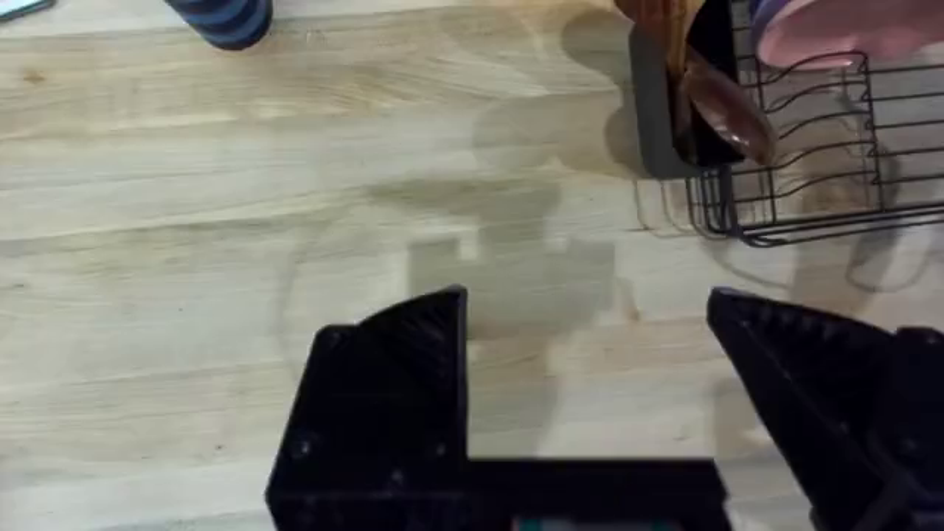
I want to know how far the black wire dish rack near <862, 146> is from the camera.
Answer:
21 in.
